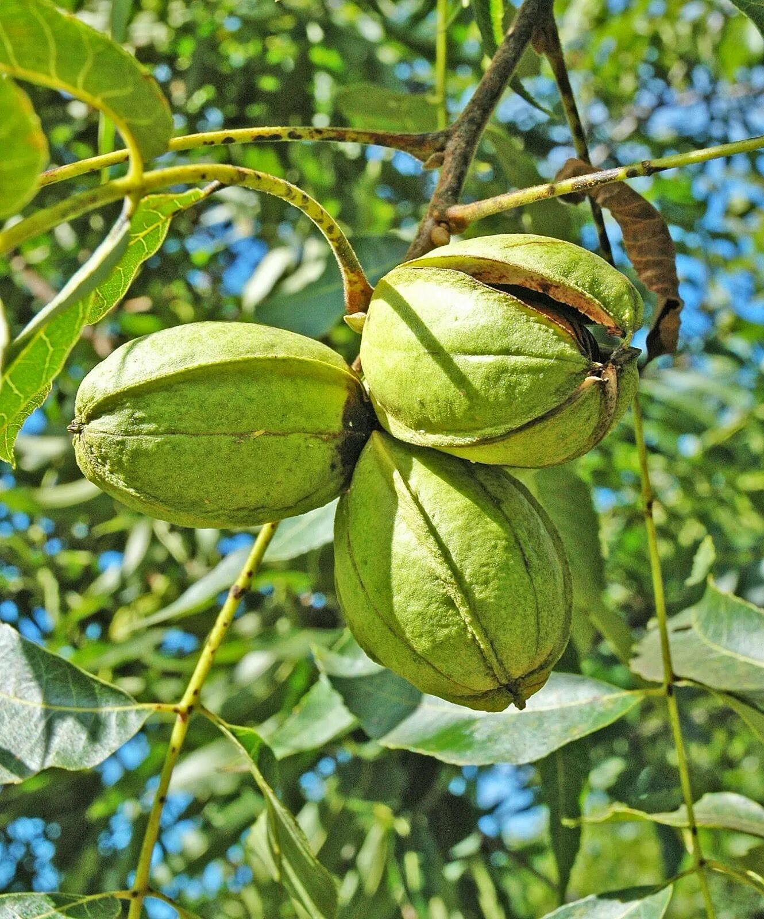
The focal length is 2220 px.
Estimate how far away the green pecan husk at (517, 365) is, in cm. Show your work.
Opposite edges: (359, 351), (638, 351)
Real size ≈ 4.2 cm
Apparent size = 638 − 359 = 279 px
Depth = focal length × real size ÷ apparent size = 2220 × 4.2 ÷ 279 = 33.4 cm
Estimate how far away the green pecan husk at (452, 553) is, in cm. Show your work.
Opposite edges: (454, 456), (454, 703)
Real size ≈ 3.8 cm
Apparent size = 703 − 456 = 247 px
Depth = focal length × real size ÷ apparent size = 2220 × 3.8 ÷ 247 = 34.2 cm
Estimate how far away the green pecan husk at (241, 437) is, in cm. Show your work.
Opposite edges: (71, 424), (374, 424)
Real size ≈ 4.7 cm
Apparent size = 374 − 71 = 303 px
Depth = focal length × real size ÷ apparent size = 2220 × 4.7 ÷ 303 = 34.4 cm
